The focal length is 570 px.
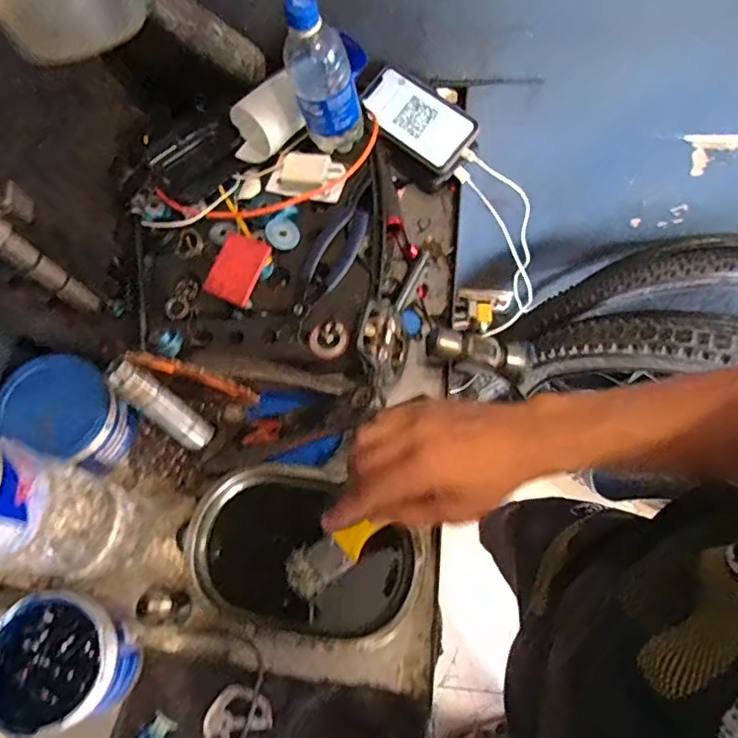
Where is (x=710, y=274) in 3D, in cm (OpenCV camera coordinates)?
(58.5, -16.2, 98.0)

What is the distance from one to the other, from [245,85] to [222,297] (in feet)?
0.857

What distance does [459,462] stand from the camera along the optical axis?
38.4cm

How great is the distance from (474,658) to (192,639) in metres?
0.929

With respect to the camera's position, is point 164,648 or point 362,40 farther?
point 362,40

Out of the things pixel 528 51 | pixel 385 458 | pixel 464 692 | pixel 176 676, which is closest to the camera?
pixel 385 458

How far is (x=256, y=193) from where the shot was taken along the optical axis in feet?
2.171

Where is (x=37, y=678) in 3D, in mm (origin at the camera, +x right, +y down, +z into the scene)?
(-284, 265, 489)

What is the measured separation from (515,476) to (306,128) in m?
0.466

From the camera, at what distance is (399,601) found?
53.8 cm

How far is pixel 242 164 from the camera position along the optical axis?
678mm

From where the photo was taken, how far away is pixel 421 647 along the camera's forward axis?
1.713 ft

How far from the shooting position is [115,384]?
495 mm

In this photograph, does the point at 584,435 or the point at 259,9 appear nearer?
the point at 584,435

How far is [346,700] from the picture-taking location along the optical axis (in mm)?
513

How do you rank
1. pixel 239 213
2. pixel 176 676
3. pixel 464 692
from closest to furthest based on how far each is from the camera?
pixel 176 676 → pixel 239 213 → pixel 464 692

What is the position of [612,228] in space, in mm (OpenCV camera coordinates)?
(429, -248, 1008)

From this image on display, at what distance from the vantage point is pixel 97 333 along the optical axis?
1.983 feet

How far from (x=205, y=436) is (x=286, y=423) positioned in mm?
84

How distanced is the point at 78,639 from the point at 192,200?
461 mm

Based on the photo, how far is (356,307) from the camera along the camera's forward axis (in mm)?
592

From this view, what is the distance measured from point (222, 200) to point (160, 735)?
1.743 ft
